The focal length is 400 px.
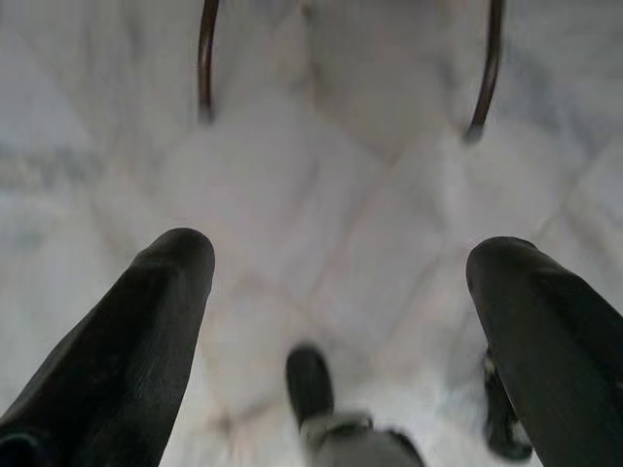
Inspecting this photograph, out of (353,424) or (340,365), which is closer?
(353,424)

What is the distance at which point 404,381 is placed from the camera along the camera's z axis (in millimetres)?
534

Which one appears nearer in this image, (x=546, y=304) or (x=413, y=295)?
(x=546, y=304)

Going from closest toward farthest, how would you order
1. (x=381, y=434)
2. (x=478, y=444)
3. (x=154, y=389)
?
(x=154, y=389), (x=381, y=434), (x=478, y=444)

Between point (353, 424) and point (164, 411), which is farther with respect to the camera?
point (353, 424)

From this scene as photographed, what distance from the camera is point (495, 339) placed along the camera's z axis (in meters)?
0.088

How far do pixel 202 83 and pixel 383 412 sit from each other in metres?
0.506

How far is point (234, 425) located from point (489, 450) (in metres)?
0.346

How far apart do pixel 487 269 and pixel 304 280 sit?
0.454 m

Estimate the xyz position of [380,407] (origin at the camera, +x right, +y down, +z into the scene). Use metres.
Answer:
(0.087, 0.231, 0.531)

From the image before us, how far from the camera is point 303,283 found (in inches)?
21.26

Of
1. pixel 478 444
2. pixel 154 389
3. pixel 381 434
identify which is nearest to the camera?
pixel 154 389

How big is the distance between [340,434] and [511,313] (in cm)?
24.4

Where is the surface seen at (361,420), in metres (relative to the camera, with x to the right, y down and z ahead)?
(0.036, 0.144, 0.305)

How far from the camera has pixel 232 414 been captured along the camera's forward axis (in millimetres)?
525

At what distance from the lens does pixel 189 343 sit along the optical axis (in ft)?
0.265

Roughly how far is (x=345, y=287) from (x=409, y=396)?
0.171 m

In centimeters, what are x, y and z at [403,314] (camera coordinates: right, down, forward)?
(12.0, 10.8, 54.0)

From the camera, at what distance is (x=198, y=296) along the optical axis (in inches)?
3.39

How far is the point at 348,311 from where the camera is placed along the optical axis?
1.768 feet

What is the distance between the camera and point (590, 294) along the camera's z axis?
0.230 ft

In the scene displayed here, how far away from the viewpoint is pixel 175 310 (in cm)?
7.3
